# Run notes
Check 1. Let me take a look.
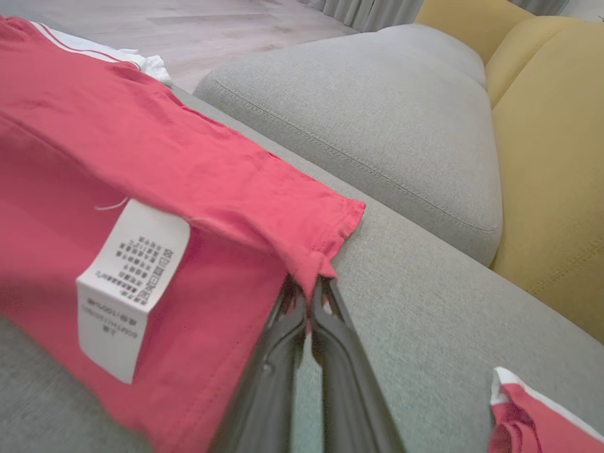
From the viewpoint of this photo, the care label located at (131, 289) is 5 inches away.
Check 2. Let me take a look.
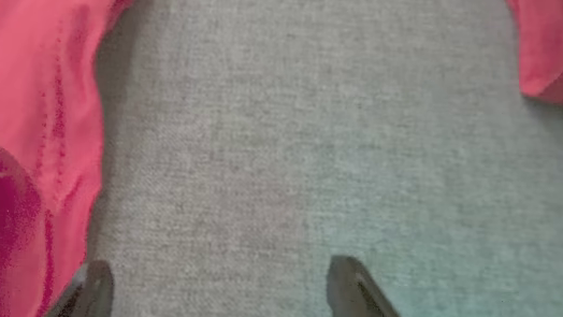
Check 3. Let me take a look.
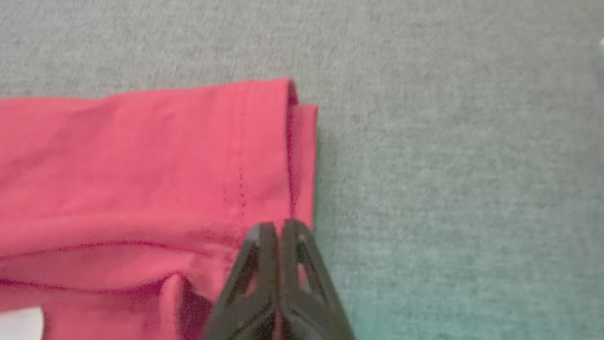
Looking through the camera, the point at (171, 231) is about 4 inches away.
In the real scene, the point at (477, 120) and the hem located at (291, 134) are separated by 2 inches, point to point.
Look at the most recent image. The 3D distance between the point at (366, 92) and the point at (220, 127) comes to 2 inches.
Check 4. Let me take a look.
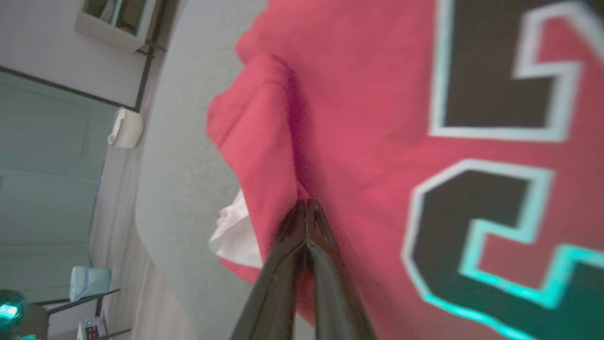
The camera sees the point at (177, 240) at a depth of 12 inches.
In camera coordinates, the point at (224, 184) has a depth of 9 inches.
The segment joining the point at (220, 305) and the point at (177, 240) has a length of 5 inches.
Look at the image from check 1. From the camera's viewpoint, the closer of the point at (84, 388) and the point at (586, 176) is the point at (84, 388).
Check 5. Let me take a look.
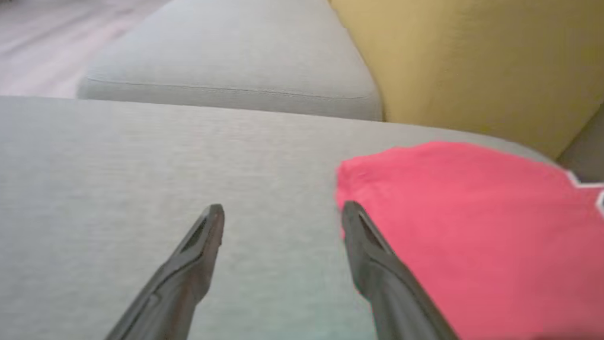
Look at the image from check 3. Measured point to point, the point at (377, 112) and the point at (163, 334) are 4 inches apart.
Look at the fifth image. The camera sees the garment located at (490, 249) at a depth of 6 inches.
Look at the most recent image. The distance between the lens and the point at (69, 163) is 9 inches.
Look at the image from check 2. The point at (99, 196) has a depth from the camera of 5 inches.
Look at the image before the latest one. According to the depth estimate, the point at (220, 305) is 9 inches from the camera.
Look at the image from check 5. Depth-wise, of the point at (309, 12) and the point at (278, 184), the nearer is the point at (278, 184).
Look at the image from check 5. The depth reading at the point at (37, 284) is 6 inches.
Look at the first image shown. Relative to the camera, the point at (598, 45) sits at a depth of 25 inches.
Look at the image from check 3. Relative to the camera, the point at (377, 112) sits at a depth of 6 inches.
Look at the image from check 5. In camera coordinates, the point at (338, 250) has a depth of 8 inches.
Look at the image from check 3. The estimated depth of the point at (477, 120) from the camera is 6 inches.
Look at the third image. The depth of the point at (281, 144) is 5 inches.
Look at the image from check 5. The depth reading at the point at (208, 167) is 10 inches.
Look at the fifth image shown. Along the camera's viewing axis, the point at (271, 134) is 12 inches out.
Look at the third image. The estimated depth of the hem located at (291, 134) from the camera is 5 inches.
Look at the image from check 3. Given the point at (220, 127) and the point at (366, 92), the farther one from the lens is the point at (366, 92).
